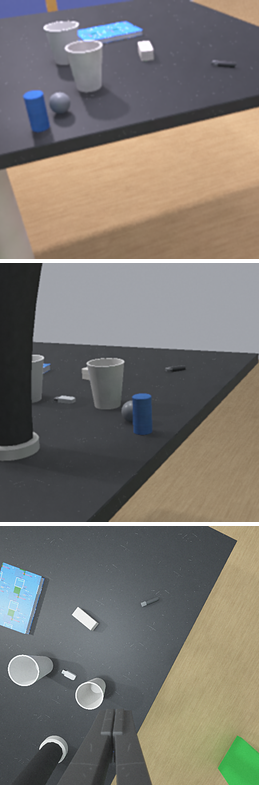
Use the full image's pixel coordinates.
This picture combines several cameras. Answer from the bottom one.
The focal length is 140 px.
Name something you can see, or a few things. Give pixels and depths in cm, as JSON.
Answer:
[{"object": "block", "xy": [85, 619], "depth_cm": 43.2}, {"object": "plug", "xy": [150, 601], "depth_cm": 43.6}, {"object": "cup", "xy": [90, 693], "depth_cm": 45.8}, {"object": "book", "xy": [18, 597], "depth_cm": 44.3}]

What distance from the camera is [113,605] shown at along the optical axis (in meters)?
0.45

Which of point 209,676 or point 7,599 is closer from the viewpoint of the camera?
point 7,599

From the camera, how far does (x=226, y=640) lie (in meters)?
1.34

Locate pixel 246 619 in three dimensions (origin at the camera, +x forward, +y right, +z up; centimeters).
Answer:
(132.0, 106.4, 32.7)

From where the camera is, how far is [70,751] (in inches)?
19.73

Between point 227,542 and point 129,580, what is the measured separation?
0.31 metres

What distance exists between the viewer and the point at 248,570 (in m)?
1.28

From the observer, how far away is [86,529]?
0.43 m

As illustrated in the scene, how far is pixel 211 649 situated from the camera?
53.28 inches

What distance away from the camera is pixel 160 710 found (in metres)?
1.42

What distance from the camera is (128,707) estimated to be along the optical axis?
1.578ft

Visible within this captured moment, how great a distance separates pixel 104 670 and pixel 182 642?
263 millimetres

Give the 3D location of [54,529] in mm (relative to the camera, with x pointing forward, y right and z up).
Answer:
(438, -227, 382)

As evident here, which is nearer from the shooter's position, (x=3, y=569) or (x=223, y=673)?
(x=3, y=569)

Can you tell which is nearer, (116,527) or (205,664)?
(116,527)

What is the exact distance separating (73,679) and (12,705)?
239 mm

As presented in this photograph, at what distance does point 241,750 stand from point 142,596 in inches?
65.87
